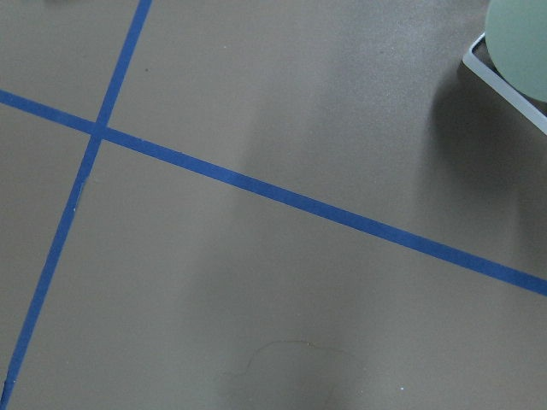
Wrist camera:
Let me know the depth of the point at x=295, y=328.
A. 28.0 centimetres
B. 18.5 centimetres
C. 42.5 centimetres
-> A
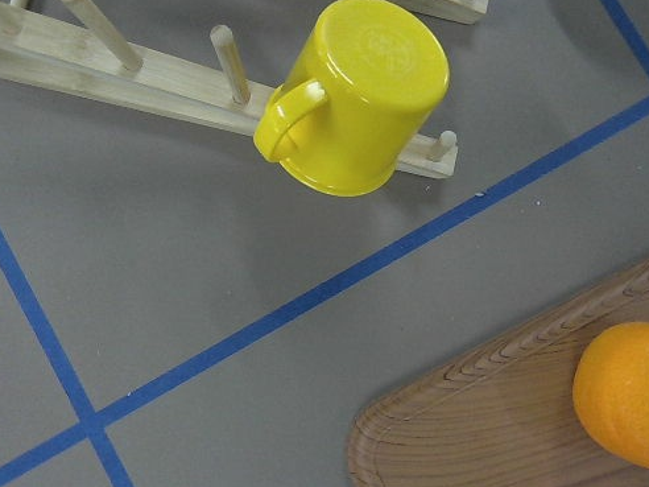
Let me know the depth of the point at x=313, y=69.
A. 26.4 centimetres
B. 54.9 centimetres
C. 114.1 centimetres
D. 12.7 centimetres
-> A
